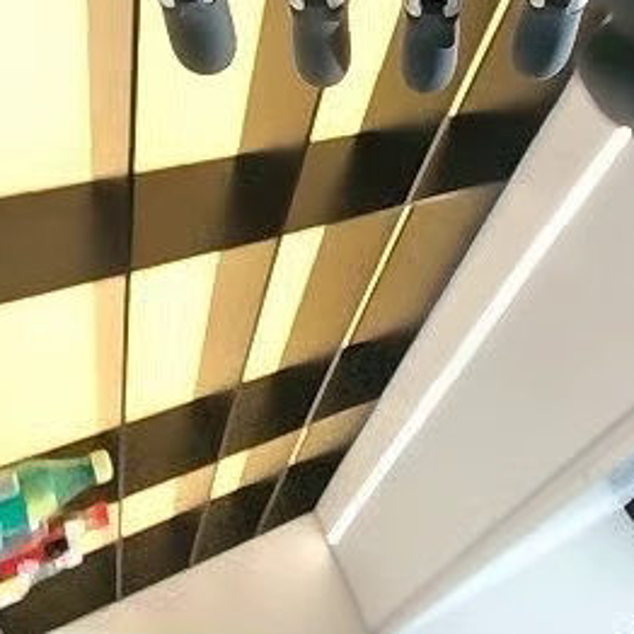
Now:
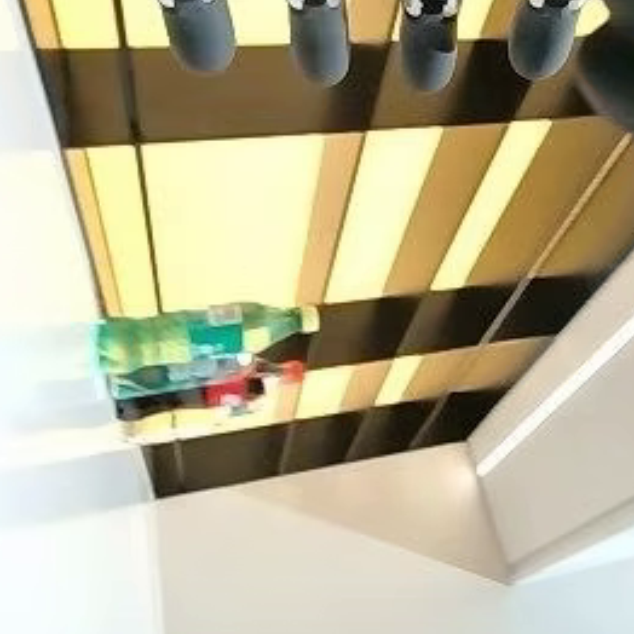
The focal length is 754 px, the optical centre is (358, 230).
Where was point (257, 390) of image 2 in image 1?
[59, 548]
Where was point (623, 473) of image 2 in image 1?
[451, 531]
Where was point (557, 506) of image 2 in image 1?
[402, 569]
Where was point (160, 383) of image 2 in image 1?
out of view
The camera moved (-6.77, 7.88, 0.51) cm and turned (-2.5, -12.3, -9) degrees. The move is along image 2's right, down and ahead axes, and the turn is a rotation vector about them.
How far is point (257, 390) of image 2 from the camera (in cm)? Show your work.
In image 1: (59, 548)
Lens distortion: small
With the camera's turn undone = (59, 548) rotated by (2.5, 12.3, 9) degrees = (198, 457)
Shift in y = 457 - 390 = 67 px
Pixels from centre = 457 - 230 = 227 px
Depth = (focal length * move down - pixels from centre * move ahead) / shift = (754 * 7.88 - 227 * 0.51) / 67 = (5941.52 - 115.77) / 67 = 5825.75 / 67 = 87.0 cm
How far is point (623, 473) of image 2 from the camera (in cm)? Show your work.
In image 1: (451, 531)
Lens distortion: small
With the camera's turn undone = (451, 531) rotated by (2.5, 12.3, 9) degrees = (570, 530)
Shift in y = 530 - 473 = 57 px
Pixels from centre = 530 - 230 = 300 px
Depth = (focal length * move down - pixels from centre * move ahead) / shift = (754 * 7.88 - 300 * 0.51) / 57 = (5941.52 - 153) / 57 = 5788.52 / 57 = 101.6 cm
